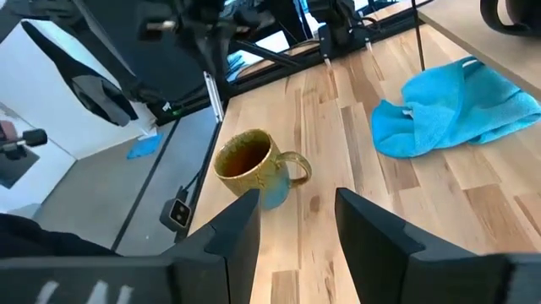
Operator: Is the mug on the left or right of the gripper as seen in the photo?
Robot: I'm going with left.
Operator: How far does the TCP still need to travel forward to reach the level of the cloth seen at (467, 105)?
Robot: I'd say 311 mm.
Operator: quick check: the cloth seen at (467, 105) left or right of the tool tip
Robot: Hmm, right.
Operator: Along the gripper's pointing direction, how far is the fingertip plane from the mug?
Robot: 342 mm ahead.
